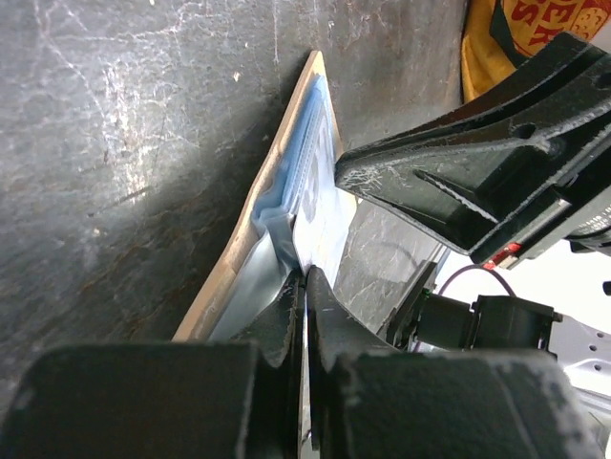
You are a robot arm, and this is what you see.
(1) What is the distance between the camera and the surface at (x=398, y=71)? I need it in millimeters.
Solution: 250 mm
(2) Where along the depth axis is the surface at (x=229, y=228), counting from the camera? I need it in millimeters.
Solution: 132 mm
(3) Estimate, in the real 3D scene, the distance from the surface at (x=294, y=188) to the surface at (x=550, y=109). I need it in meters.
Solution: 0.115 m
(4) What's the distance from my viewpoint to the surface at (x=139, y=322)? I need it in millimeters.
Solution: 107 mm
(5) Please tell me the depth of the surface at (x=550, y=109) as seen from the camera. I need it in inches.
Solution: 6.0 in
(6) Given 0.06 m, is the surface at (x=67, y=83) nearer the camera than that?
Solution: no
